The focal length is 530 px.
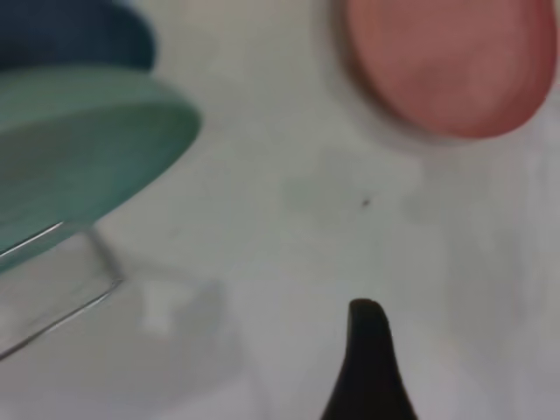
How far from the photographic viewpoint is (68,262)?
32.0 cm

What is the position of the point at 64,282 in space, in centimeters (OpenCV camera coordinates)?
(-13.0, 3.9, 31.8)

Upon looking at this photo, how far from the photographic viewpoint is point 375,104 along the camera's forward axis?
1.353 ft

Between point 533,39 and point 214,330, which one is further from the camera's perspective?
point 533,39

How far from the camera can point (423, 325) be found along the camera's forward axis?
1.333ft

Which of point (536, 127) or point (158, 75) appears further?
point (536, 127)

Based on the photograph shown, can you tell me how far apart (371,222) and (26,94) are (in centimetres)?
28.4

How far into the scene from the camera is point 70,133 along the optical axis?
17.2 centimetres

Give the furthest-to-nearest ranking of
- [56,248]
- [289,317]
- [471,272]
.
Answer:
[471,272]
[289,317]
[56,248]

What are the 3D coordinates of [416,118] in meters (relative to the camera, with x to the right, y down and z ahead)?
(0.098, -0.073, 0.402)

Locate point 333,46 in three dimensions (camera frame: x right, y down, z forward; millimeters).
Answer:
(36, -128, 404)

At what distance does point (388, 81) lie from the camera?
40.5 centimetres

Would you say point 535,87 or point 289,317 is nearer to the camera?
point 289,317

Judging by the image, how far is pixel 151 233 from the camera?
0.340 metres

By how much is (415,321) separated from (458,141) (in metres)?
0.150

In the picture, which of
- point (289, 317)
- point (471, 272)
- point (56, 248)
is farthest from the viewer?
point (471, 272)

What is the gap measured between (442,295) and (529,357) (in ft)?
0.320

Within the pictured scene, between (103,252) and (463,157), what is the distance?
0.286 m

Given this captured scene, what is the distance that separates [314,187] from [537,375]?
0.801 feet

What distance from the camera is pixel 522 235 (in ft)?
1.481

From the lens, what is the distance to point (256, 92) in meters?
0.378

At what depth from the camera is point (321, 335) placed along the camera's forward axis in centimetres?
37.4

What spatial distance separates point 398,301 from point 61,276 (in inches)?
9.16
